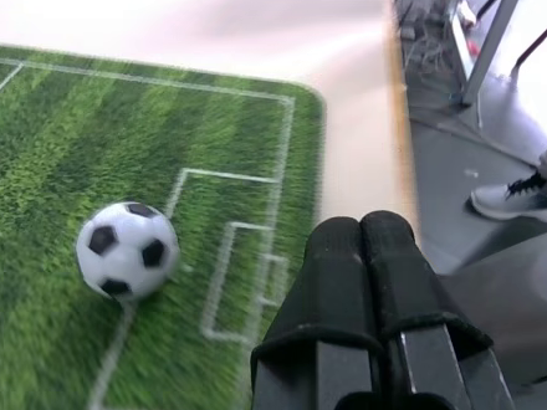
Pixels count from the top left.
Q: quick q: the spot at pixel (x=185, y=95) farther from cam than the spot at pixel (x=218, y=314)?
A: yes
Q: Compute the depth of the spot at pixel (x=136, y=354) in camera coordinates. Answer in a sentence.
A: The scene depth at the spot at pixel (x=136, y=354) is 119 mm.
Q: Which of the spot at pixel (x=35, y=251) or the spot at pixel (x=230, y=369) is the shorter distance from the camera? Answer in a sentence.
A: In the comparison between the spot at pixel (x=35, y=251) and the spot at pixel (x=230, y=369), the closer to the camera is the spot at pixel (x=230, y=369).
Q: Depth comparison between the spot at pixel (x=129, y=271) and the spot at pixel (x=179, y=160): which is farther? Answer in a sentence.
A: Depth comparison of the spot at pixel (x=129, y=271) and the spot at pixel (x=179, y=160): the farther is the spot at pixel (x=179, y=160).
